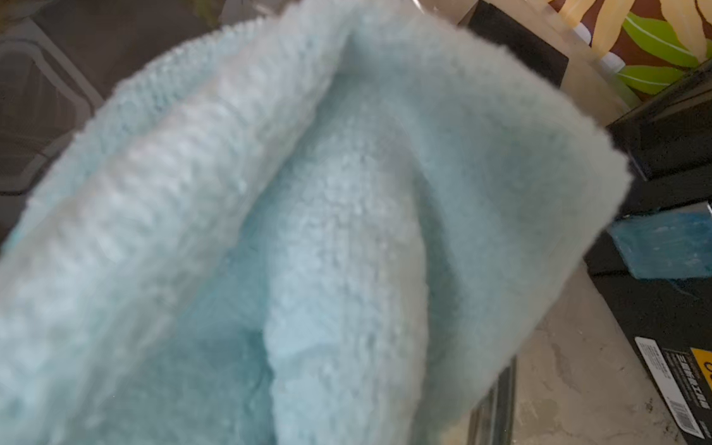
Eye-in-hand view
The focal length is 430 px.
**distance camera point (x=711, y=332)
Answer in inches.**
Point (x=711, y=332) sits about 13.0 inches away.

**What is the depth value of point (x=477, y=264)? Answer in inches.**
That's 3.3 inches.

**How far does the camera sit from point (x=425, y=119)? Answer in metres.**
Estimated at 0.070 metres.

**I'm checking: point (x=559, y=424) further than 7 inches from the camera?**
Yes

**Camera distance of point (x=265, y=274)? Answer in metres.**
Approximately 0.072 metres.

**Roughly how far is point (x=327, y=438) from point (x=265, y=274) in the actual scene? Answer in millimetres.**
25 millimetres or so.

